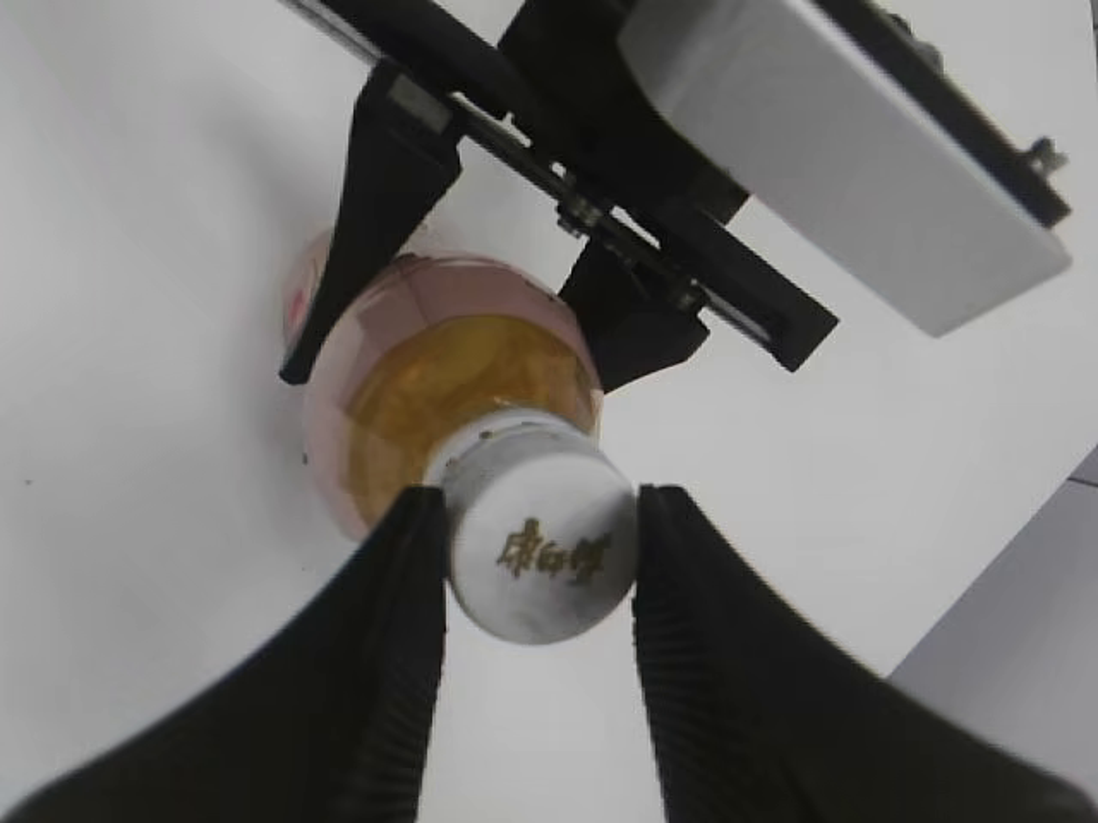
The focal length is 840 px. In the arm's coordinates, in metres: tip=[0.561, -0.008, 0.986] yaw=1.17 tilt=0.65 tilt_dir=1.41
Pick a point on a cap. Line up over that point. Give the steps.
Cap: pixel (541, 552)
Spot straight below the gripper: (544, 556)
Offset right in the picture ≈ -0.005 m
Offset up in the picture ≈ 0.003 m
Picture right, in the arm's axes = (cos(yaw), sin(yaw)) = (cos(1.17), sin(1.17)) = (0.390, 0.921)
Picture up, in the arm's axes = (-sin(yaw), cos(yaw)) = (-0.921, 0.390)
Move = offset right * picture right + offset up * picture up = -0.005 * (0.390, 0.921) + 0.003 * (-0.921, 0.390) = (-0.005, -0.003) m
Goal = tip + move = (0.561, -0.008) + (-0.005, -0.003) = (0.556, -0.011) m
Length of the move = sqrt((-0.005)^2 + (-0.003)^2) = 0.006 m
Lined up to begin with (within 0.02 m)? 0.006 < 0.02, so yes
